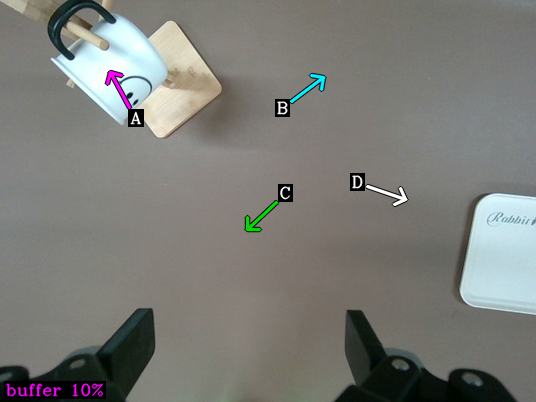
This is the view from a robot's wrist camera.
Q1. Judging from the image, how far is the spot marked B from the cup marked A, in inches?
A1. 15.1

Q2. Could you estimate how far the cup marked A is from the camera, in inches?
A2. 13.1

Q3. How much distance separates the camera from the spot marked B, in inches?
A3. 23.4

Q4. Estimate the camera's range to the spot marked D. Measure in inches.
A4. 24.1

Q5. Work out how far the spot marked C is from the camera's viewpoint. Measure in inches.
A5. 25.6

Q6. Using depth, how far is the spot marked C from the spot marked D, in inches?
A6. 12.2

